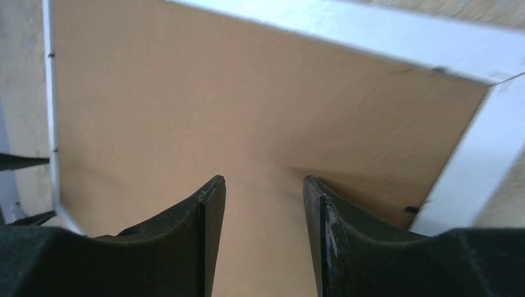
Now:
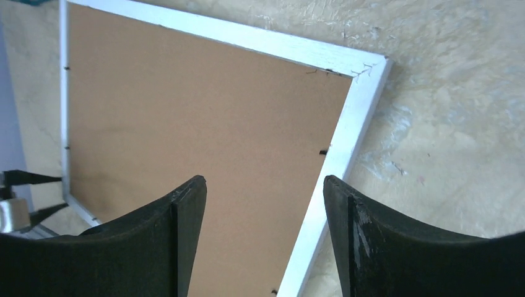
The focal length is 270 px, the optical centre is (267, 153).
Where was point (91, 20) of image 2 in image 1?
out of view
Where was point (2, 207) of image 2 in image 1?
out of view
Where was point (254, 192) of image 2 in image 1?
hidden
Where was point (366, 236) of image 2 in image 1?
on the gripper
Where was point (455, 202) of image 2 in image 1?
hidden
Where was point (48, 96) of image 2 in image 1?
[24, 81]
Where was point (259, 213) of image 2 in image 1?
hidden
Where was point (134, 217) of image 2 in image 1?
on the gripper
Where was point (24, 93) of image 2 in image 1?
[4, 76]
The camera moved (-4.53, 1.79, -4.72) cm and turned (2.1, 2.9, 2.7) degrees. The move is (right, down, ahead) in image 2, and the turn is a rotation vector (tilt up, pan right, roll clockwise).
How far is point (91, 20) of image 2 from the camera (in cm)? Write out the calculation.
Same point in image 1: out of view, so can't triangulate
Estimated depth ≈ 37.3 cm
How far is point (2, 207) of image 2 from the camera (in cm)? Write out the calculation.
Same point in image 1: out of view, so can't triangulate
Estimated depth ≈ 32.6 cm
